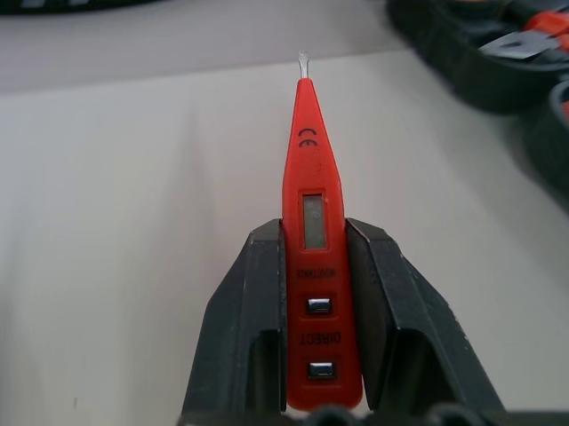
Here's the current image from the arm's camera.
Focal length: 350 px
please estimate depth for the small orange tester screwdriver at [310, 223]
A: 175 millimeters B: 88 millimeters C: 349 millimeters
B: 88 millimeters
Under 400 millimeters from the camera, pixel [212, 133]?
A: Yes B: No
A: Yes
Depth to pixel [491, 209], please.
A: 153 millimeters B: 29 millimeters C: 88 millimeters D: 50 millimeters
A: 153 millimeters
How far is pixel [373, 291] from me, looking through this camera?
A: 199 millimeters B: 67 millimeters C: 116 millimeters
B: 67 millimeters
